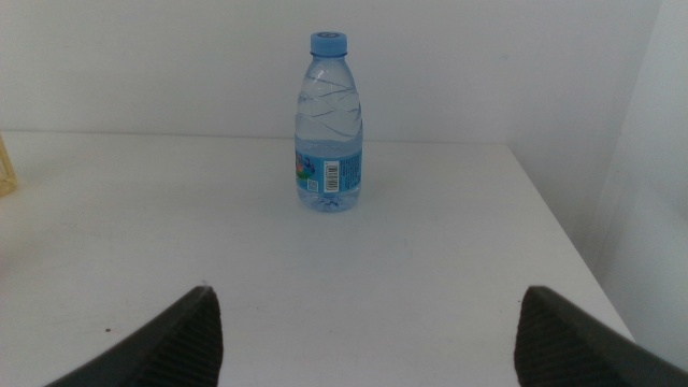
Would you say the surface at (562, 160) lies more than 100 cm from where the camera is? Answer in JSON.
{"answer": false}

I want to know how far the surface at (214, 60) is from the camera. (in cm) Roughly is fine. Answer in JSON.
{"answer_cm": 59}

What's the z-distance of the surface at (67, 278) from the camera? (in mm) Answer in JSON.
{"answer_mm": 381}

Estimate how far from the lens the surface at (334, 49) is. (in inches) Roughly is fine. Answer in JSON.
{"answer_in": 16}

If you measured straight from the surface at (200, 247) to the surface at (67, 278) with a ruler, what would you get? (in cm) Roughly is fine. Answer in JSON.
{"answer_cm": 10}

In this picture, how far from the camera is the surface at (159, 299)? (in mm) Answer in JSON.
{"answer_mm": 363}

